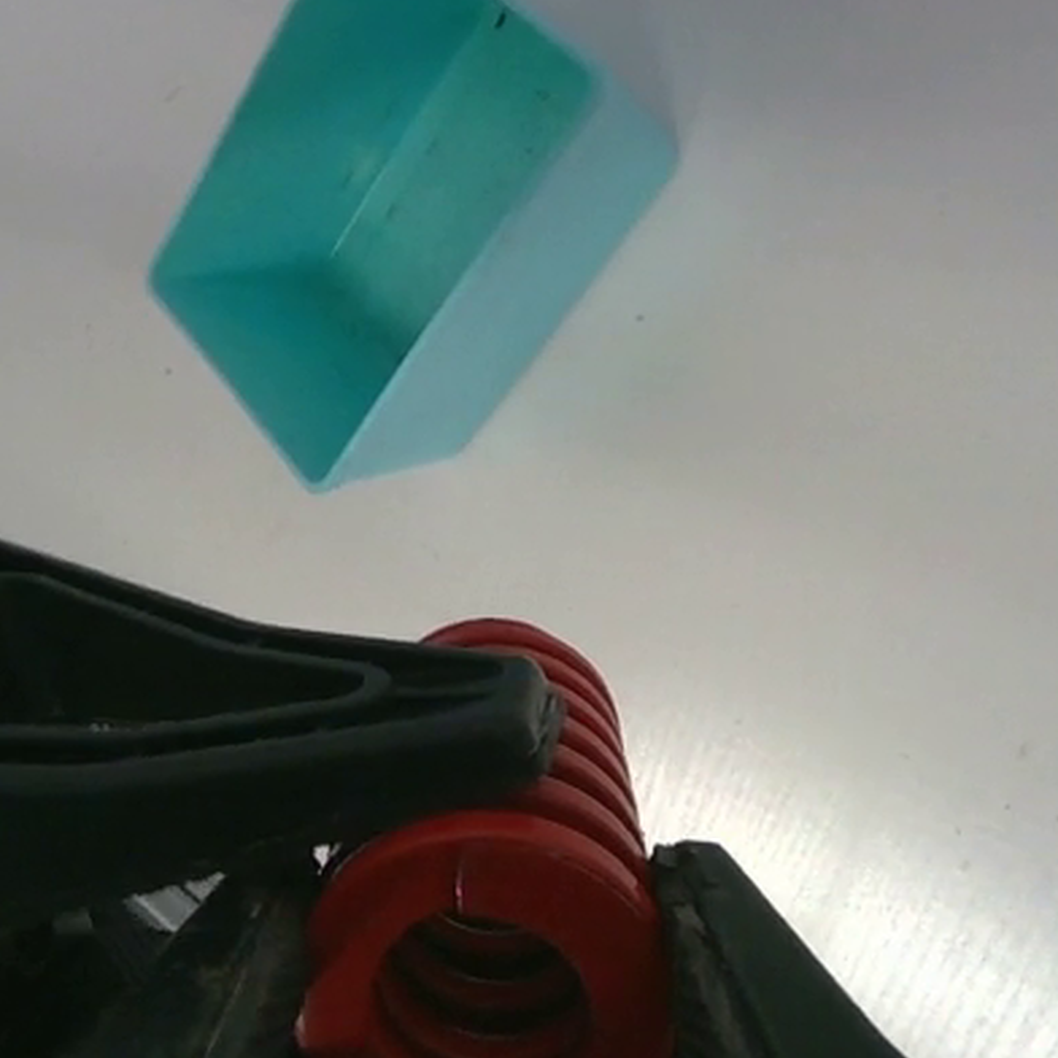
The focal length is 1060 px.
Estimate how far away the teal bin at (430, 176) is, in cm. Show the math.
True size ≈ 15.6 cm
Edges: (240, 396), (526, 14)
Size in the image = √((526 - 240)² + (396 - 14)²) = 477 px
Distance from the camera = focal length · true size / size in the image = 1060 · 15.6 / 477 = 34.7 cm
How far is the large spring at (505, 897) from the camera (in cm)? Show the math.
True size ≈ 2.4 cm
Edges: (322, 897), (651, 897)
Size in the image = 651 - 322 = 329 px
Distance from the camera = focal length · true size / size in the image = 1060 · 2.4 / 329 = 7.7 cm
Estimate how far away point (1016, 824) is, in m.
0.28
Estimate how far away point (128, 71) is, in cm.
45.3
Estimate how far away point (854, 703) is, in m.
0.30
